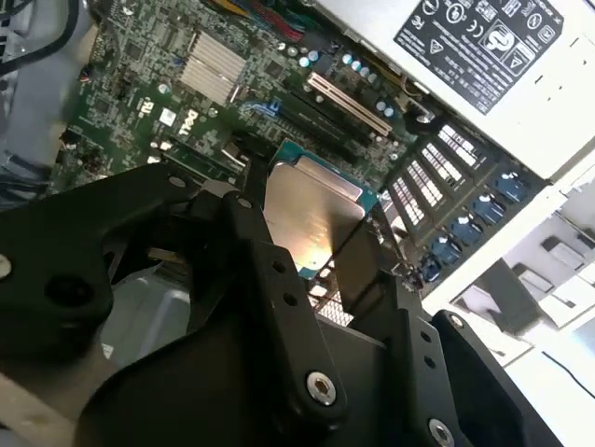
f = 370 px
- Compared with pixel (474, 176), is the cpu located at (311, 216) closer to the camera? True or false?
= true
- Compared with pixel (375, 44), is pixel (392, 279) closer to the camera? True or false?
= true
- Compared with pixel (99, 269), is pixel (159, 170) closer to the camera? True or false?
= false
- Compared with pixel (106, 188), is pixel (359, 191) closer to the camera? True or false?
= false
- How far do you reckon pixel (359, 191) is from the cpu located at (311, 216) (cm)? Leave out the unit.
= 2.1
